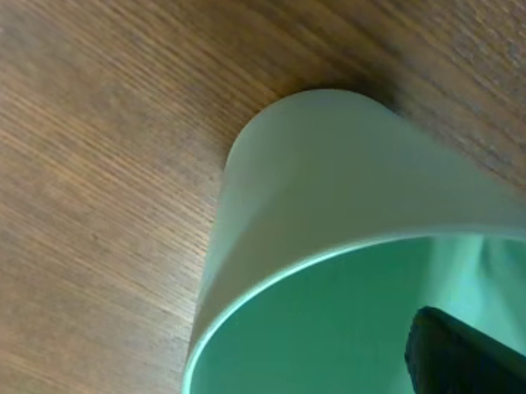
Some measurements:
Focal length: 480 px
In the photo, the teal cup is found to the right of the gripper.
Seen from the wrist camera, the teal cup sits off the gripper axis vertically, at 3.5 cm up.
